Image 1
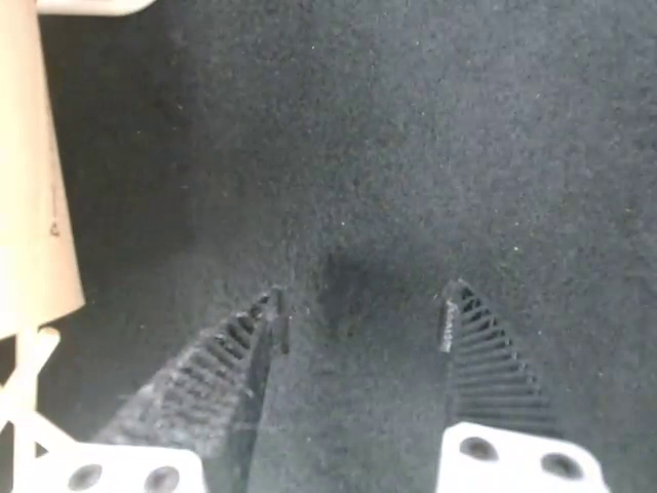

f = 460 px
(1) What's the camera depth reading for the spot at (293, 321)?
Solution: 143 mm
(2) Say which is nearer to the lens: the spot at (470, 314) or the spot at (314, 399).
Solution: the spot at (470, 314)
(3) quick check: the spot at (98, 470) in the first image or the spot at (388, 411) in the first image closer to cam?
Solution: the spot at (98, 470) in the first image
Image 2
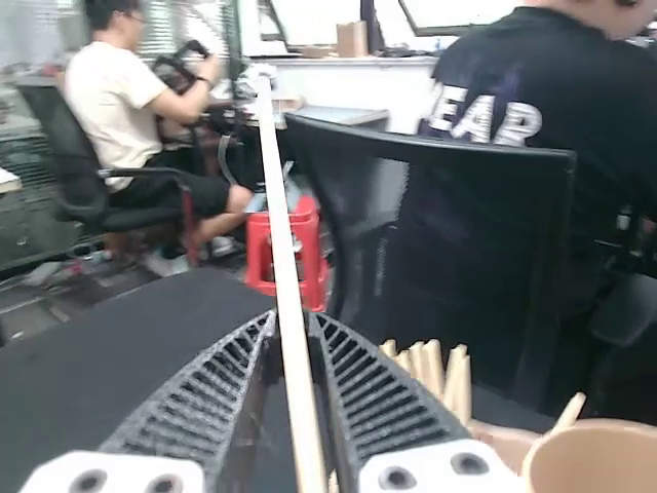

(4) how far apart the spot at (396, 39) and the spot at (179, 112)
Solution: 1039 mm
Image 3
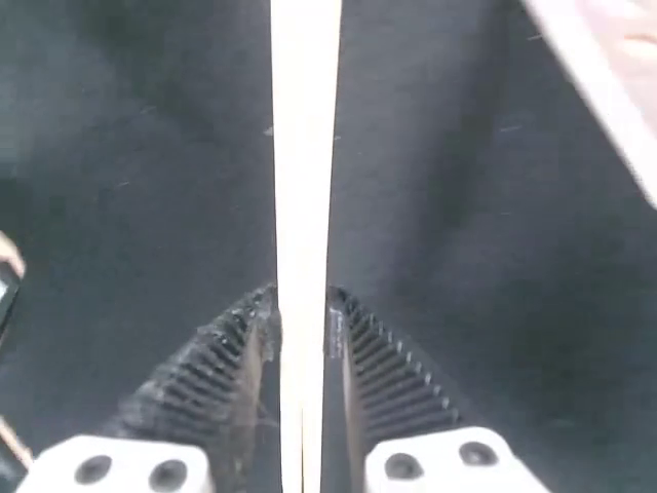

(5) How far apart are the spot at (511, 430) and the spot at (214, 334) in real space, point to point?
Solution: 166 mm
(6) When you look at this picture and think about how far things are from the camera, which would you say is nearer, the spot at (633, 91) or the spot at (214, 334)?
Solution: the spot at (214, 334)
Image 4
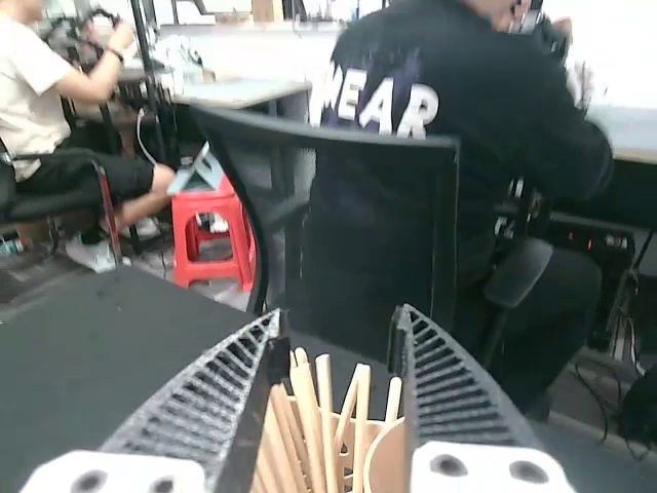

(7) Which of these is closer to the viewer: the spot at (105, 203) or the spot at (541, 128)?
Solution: the spot at (541, 128)
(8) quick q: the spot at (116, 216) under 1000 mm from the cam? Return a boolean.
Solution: false
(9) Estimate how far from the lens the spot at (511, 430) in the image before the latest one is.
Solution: 212 mm
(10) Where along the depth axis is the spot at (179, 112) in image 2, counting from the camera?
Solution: 1709 mm
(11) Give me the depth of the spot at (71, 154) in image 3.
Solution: 176 mm
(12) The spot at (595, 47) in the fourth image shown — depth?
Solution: 1560 mm
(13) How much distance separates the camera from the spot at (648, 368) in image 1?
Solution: 142 mm
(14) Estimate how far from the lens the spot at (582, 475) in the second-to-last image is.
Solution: 219 mm
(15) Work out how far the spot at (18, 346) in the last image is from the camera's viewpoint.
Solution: 514 mm
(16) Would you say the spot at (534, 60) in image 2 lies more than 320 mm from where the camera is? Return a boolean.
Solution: true
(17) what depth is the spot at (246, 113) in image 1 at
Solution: 141 mm
